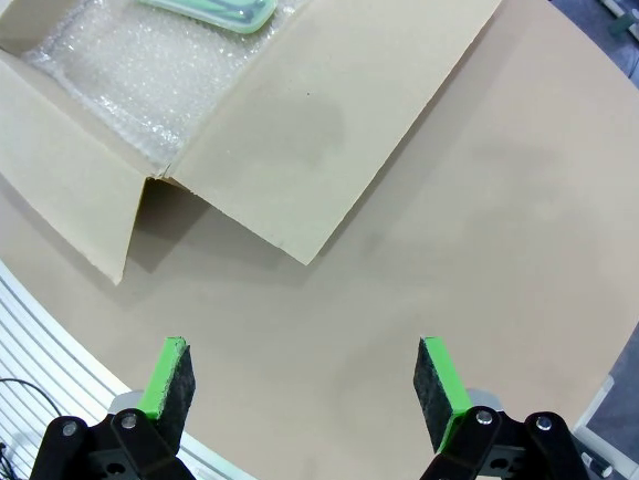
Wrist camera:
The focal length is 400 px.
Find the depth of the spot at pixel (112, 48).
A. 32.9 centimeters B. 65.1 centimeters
A
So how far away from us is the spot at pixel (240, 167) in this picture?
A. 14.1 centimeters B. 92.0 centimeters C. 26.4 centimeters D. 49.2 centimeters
C
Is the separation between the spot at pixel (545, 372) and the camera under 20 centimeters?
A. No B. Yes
A
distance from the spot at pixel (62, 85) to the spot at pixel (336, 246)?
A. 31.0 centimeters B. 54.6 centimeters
A
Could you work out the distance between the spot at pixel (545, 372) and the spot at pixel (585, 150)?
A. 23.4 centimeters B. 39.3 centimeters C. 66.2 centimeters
A
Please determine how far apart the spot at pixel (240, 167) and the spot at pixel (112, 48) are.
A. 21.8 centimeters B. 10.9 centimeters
A
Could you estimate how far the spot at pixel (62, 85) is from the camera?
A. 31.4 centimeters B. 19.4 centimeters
A
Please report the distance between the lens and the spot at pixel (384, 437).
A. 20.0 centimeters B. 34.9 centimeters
B
